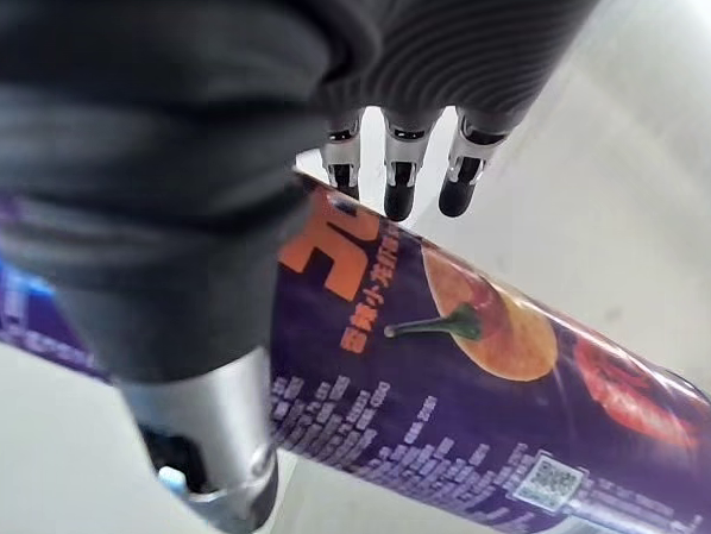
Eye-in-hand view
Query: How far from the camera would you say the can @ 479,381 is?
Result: It's roughly 9.1 centimeters from the lens.
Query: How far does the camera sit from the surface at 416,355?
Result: Somewhere near 8.9 centimeters.
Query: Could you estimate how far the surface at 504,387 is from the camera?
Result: About 9.2 centimeters.
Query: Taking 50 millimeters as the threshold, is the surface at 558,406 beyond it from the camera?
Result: yes
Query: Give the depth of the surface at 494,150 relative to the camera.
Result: I'd estimate 14.2 centimeters.
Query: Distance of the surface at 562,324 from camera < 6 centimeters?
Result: no
